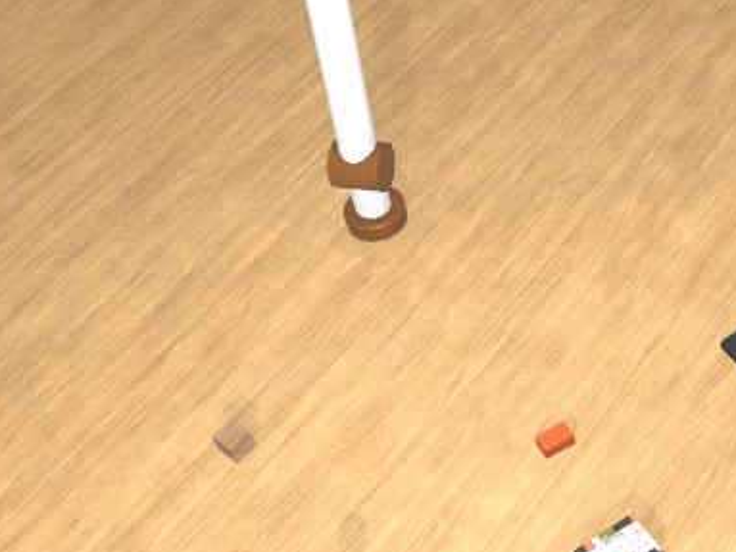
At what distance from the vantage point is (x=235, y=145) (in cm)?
205.9

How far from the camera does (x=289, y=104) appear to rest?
2102mm

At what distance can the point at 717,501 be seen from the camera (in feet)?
4.658

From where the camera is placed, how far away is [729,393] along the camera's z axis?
1520 millimetres

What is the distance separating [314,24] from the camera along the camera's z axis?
1608 mm

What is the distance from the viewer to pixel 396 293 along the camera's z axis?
5.772 ft

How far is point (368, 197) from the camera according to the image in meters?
1.790

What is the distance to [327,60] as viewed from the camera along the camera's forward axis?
1.636 meters
